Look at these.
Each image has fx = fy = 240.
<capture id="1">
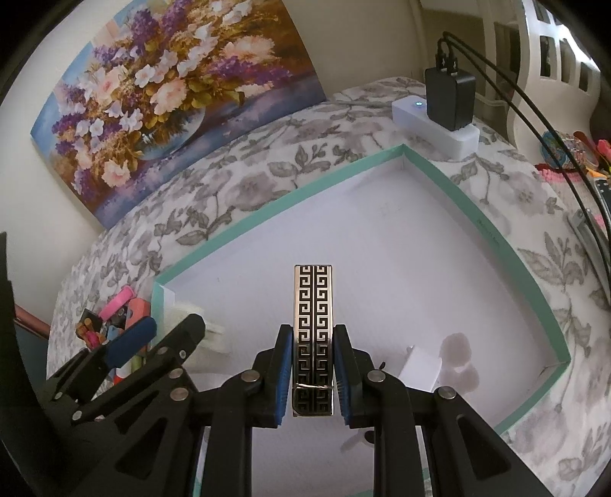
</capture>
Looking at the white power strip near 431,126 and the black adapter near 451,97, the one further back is the white power strip.
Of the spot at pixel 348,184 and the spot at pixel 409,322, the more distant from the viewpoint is the spot at pixel 348,184.
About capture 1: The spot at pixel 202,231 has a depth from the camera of 26.0 centimeters.
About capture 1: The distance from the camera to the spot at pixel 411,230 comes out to 17.6 centimeters.
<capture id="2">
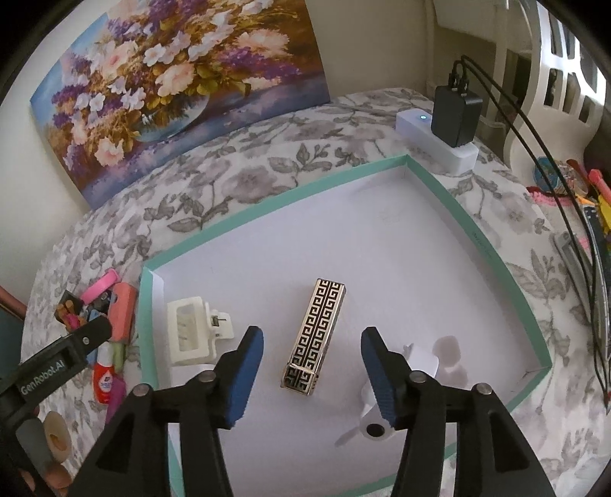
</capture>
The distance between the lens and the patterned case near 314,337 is 14.8 centimeters.
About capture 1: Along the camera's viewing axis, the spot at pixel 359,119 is 27.5 centimeters out.
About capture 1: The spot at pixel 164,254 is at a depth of 27.3 centimeters.
